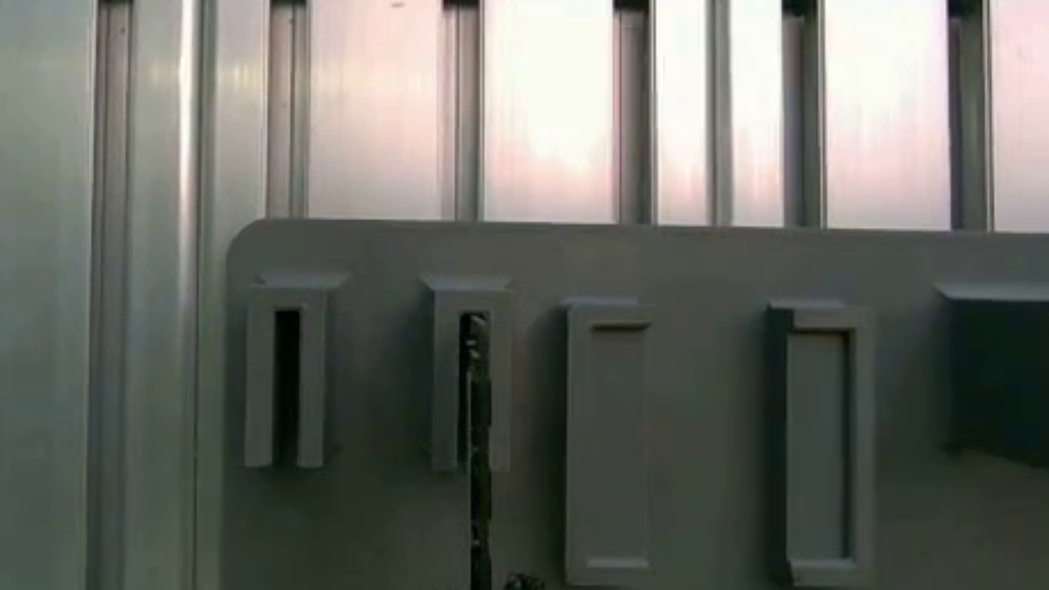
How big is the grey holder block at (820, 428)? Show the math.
Real span ≈ 5.9 cm
Opposite edges: (820, 303), (820, 586)
Span in pixels = 586 - 303 = 283 px
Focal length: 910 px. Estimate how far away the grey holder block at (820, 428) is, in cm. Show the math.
Depth = focal length · real span / span in pixels = 910 · 5.9 / 283 = 19.0 cm
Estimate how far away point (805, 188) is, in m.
0.211
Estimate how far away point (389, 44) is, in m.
0.207
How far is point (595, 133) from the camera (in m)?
0.207
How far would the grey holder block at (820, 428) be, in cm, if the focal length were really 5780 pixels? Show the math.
Depth = focal length · real span / span in pixels = 5780 · 5.9 / 283 = 120.5 cm
